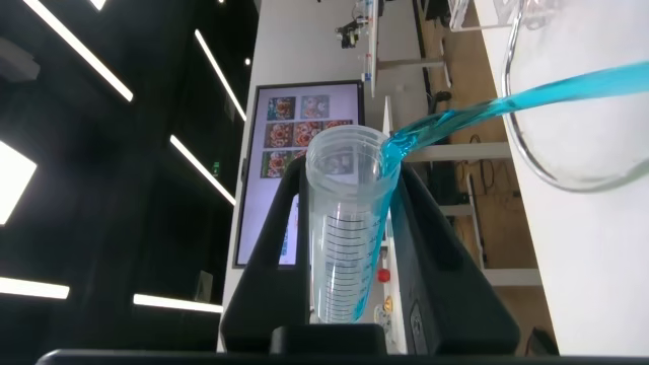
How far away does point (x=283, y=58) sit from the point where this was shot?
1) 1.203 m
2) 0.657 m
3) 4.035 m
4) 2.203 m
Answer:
3
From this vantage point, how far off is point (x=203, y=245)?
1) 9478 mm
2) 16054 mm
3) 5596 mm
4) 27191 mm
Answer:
3
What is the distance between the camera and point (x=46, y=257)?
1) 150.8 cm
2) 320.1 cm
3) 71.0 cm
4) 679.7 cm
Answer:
2
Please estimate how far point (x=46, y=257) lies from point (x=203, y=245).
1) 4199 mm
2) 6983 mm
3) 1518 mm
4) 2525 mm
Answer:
4
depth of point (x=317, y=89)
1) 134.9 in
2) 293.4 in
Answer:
1
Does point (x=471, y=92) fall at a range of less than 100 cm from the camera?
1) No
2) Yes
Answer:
1
